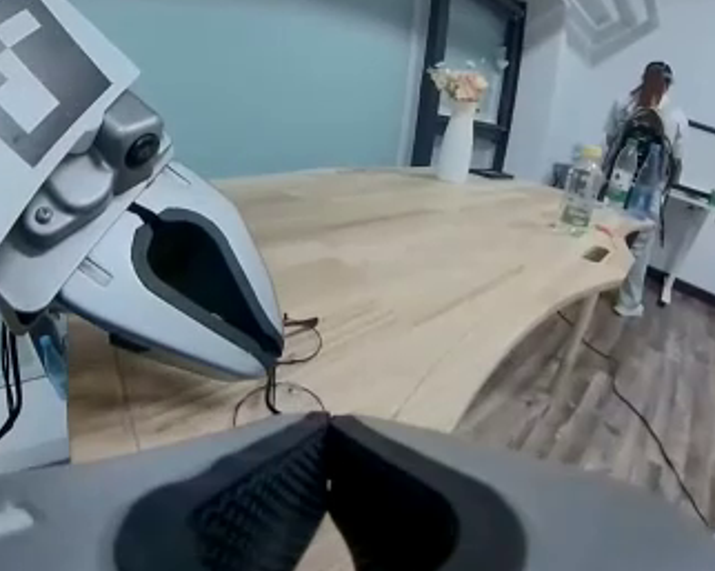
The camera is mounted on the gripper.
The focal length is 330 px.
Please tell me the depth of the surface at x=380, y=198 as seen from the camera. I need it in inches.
25.7in.
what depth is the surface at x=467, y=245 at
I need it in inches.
18.6in.
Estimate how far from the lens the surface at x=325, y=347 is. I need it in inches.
9.6in.
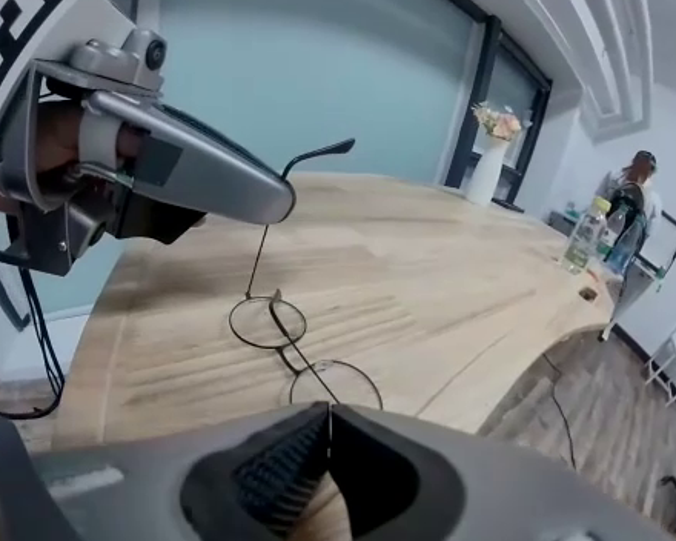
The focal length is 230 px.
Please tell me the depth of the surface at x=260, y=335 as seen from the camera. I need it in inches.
5.8in.
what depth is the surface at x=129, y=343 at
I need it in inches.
4.5in.
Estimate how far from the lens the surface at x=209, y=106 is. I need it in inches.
24.6in.
